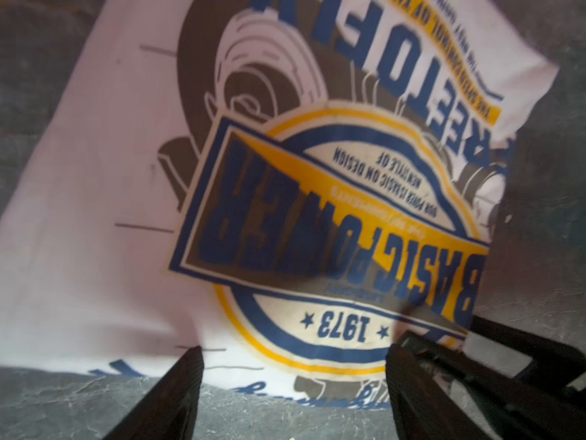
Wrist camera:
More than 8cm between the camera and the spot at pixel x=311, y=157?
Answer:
yep
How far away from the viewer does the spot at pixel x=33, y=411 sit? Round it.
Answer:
13cm
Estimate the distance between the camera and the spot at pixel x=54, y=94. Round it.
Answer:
12cm
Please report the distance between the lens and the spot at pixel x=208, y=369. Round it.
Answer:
12cm
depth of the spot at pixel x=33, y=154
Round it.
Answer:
11cm
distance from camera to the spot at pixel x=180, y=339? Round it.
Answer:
12cm
